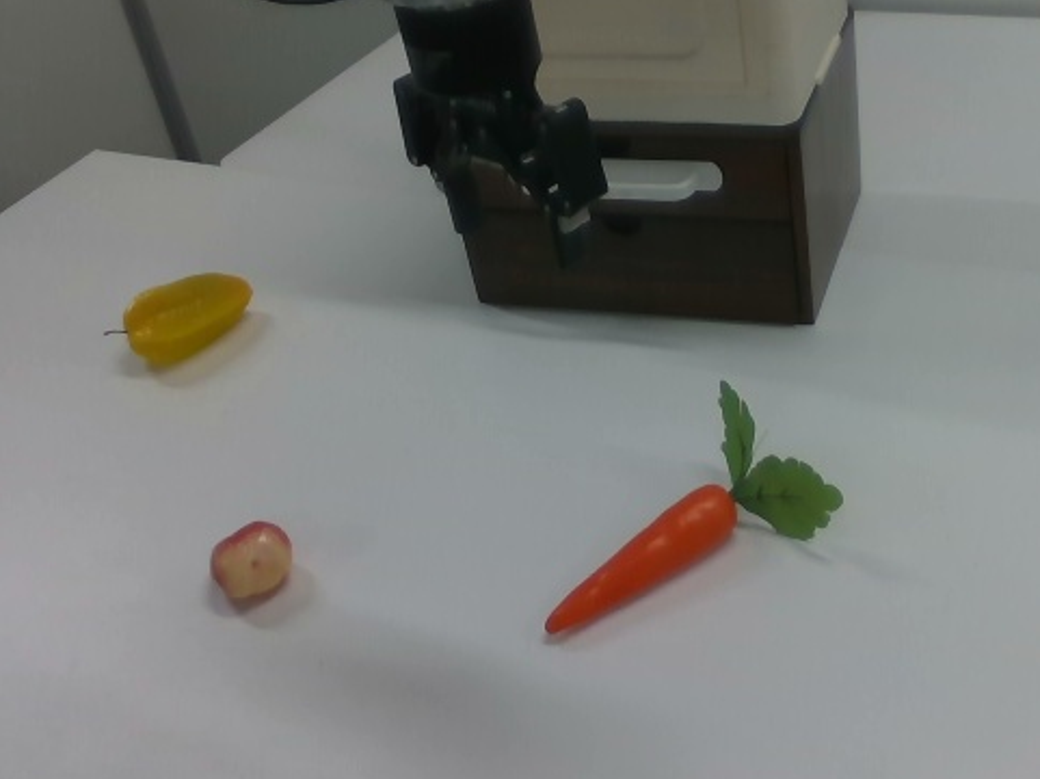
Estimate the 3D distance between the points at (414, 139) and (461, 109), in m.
0.061
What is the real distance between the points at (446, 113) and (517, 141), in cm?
5.9
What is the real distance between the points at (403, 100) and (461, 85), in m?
0.094
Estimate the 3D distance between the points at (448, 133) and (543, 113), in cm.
7.5
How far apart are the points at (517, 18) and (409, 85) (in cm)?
10.7
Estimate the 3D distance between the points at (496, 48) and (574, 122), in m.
0.058
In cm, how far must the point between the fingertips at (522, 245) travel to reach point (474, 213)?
4.5
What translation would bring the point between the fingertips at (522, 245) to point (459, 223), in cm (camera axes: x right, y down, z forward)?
-4.1, -1.4, 1.6
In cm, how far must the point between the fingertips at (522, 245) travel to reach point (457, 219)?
4.8
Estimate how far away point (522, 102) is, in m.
0.732
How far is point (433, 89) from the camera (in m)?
0.727
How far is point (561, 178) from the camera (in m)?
0.730
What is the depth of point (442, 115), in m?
0.781
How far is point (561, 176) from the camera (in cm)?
72.9
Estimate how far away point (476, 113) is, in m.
0.756
